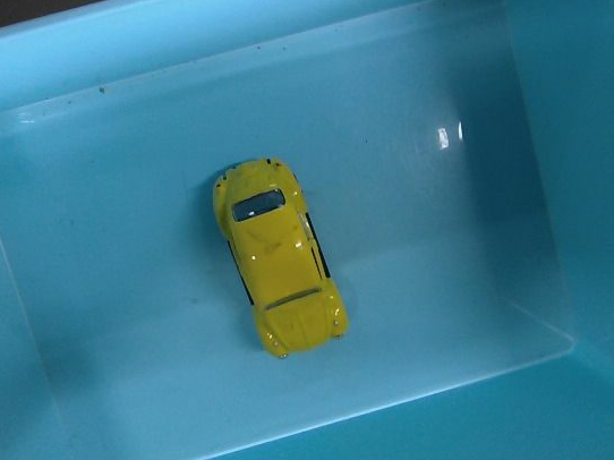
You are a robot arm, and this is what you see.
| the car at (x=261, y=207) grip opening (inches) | 1.7 |
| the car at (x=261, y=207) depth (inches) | 10.5 |
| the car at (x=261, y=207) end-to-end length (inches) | 4.1 |
